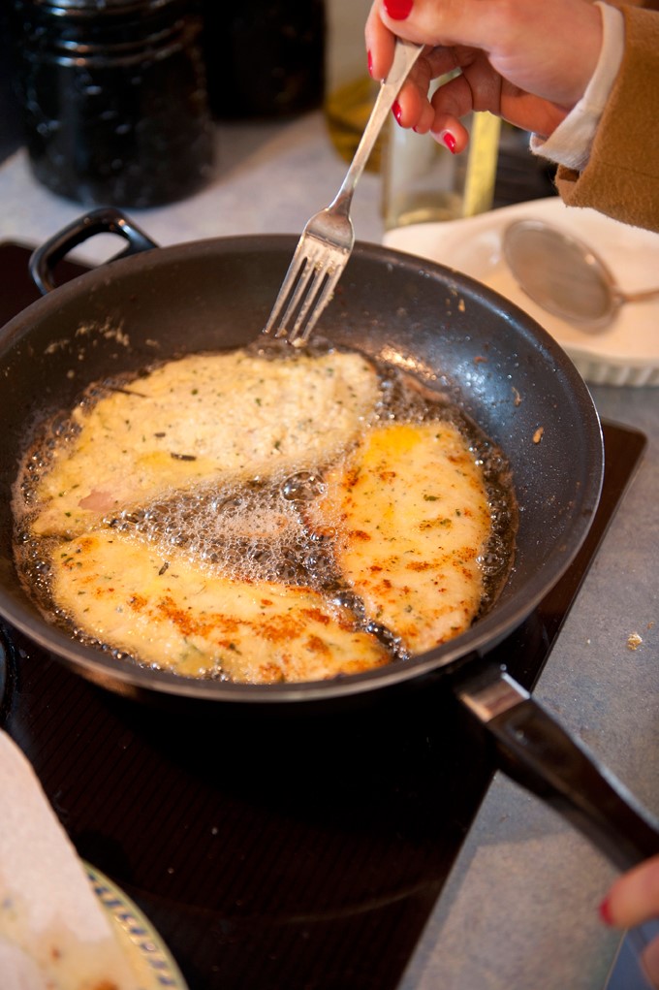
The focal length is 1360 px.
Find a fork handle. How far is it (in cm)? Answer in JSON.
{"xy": [376, 119], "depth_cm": 61.7}
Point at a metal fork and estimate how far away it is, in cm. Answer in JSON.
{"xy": [331, 224], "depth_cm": 65.2}
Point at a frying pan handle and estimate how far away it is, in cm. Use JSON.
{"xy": [80, 236], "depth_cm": 69.7}
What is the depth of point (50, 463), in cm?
65.6
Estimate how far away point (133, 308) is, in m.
0.694
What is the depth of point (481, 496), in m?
0.645
